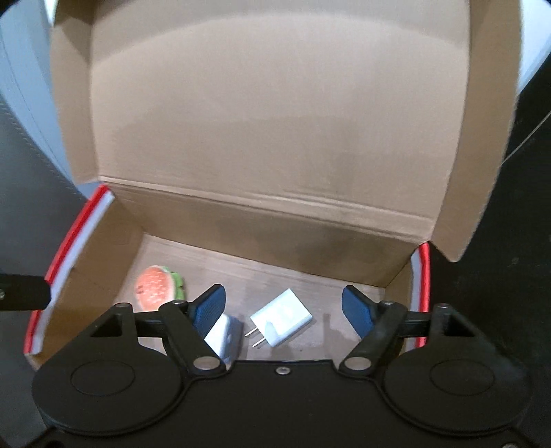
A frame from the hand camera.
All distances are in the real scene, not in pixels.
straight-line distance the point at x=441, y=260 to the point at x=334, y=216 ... 13.3 cm
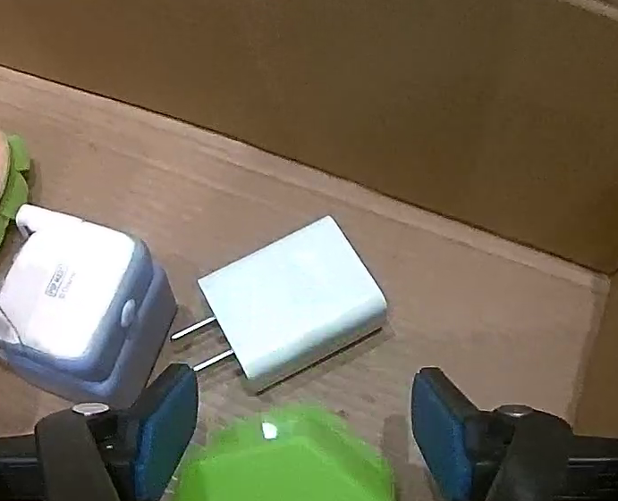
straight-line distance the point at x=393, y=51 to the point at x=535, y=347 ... 10.1 cm
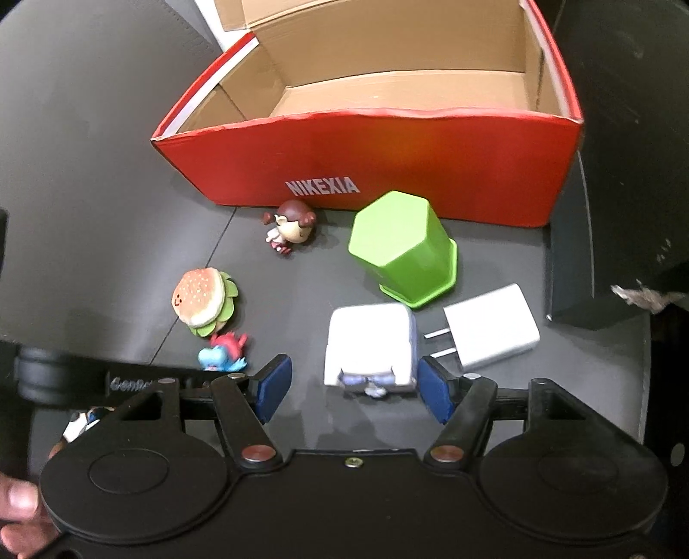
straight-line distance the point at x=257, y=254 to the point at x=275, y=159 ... 8.8 cm
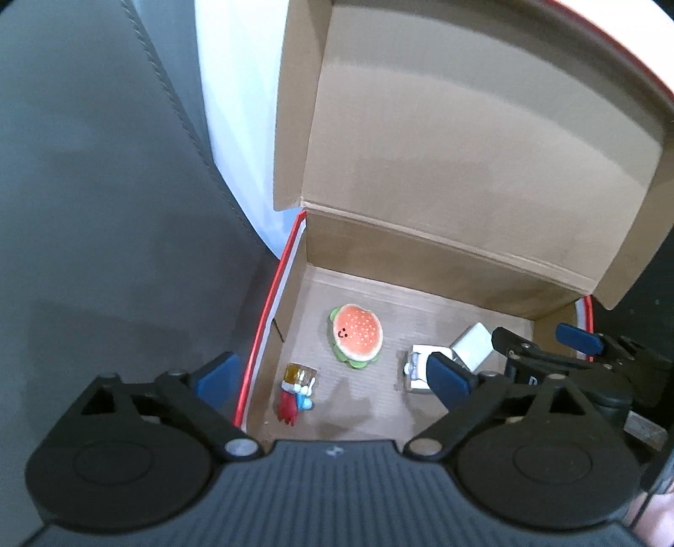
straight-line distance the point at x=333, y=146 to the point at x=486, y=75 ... 12.2 cm
